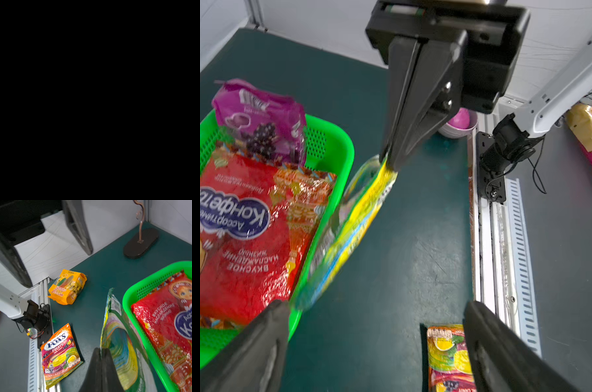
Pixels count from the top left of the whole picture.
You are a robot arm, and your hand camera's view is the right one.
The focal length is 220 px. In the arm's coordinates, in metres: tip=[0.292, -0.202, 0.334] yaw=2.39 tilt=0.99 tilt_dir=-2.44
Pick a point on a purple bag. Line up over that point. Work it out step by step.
Purple bag: pixel (259, 117)
Going straight down, the gripper lands at: (342, 318)
Gap right in the image ≈ -0.162 m
Gap up in the image ≈ 0.270 m
Image right, in the arm's axes = (cos(yaw), sin(yaw)) = (cos(2.39), sin(2.39)) = (-0.731, 0.683)
Image up, in the arm's axes = (-sin(yaw), cos(yaw)) = (-0.683, -0.731)
Move = gap right × image right + gap up × image up = -0.162 × (-0.731, 0.683) + 0.270 × (-0.683, -0.731) = (-0.066, -0.308) m
New position = tip + move = (0.292, -0.202) + (-0.066, -0.308) = (0.226, -0.510) m
Length of the move = √((-0.066)² + (-0.308)²) = 0.315 m
Already lined up (within 0.02 m)? 0.315 ≥ 0.02, so no
